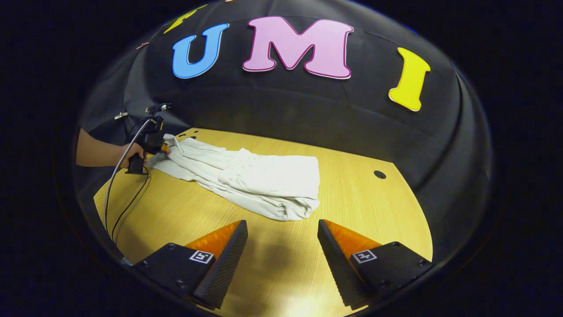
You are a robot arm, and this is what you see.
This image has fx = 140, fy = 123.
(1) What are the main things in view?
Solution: White cloth, table, big letters, gripper jaws, a hand
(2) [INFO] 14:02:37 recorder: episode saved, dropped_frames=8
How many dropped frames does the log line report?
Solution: The log line reports 8 dropped frames.
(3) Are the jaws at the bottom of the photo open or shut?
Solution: The jaws are open, with a gap between them.
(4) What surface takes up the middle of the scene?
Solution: A light wooden table
(5) Quick one: depth of the surface at x=216, y=68? Measure in cm. Digits only.
Solution: 39.0
